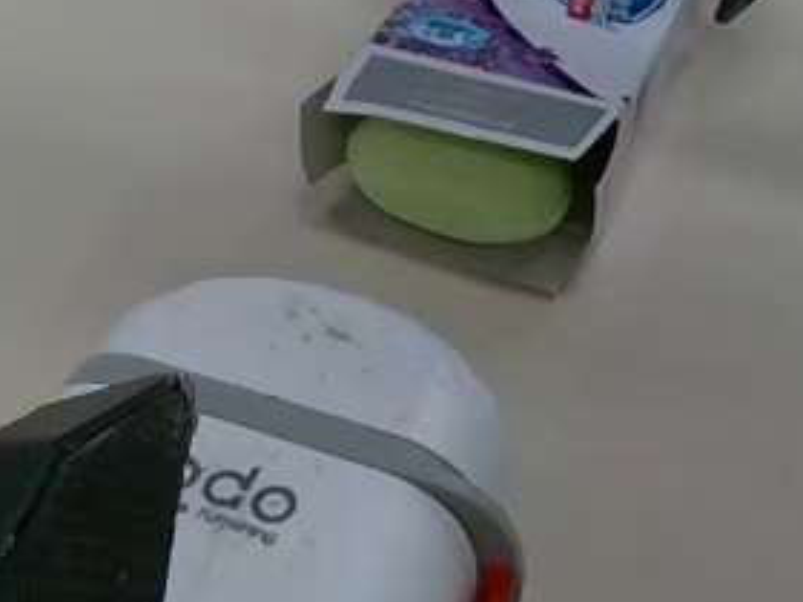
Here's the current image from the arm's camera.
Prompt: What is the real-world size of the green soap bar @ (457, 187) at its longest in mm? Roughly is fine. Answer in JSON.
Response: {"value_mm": 50}

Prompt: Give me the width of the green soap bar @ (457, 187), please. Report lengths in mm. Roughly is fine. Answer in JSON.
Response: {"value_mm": 23}

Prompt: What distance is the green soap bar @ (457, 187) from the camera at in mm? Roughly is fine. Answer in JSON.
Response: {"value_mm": 248}

